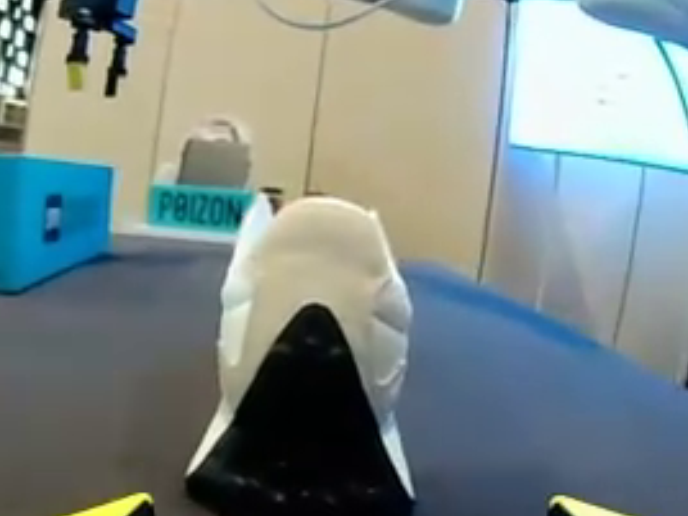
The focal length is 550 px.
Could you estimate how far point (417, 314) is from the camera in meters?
0.629

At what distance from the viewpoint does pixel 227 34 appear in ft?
7.831

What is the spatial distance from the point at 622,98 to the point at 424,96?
857 mm

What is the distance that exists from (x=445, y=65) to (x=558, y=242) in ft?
3.126

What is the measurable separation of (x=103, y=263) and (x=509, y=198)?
6.421 ft

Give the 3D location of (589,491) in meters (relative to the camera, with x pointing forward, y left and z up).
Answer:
(0.234, -0.123, -0.115)

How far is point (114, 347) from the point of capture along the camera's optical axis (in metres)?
0.372

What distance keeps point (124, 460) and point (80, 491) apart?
33 millimetres

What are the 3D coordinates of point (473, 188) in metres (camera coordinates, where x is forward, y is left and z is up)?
(2.324, -0.565, 0.308)

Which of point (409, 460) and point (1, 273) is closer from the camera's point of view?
point (409, 460)

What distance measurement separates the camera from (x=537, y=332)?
60.5cm

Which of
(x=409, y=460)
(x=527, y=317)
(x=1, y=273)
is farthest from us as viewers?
(x=527, y=317)

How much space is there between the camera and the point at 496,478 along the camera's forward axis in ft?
0.801

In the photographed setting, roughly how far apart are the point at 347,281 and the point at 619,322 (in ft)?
8.739

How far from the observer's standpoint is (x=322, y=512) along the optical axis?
187 millimetres

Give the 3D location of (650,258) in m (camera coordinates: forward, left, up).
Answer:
(2.394, -1.519, 0.023)

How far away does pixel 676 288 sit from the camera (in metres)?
2.412

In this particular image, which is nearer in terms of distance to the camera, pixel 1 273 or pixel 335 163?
pixel 1 273

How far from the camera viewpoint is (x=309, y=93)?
7.781 ft

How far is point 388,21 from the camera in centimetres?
227.6

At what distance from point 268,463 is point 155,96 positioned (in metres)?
2.596

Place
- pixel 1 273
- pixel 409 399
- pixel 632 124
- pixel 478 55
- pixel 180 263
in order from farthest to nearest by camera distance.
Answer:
1. pixel 478 55
2. pixel 632 124
3. pixel 180 263
4. pixel 1 273
5. pixel 409 399

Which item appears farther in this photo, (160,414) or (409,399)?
(409,399)
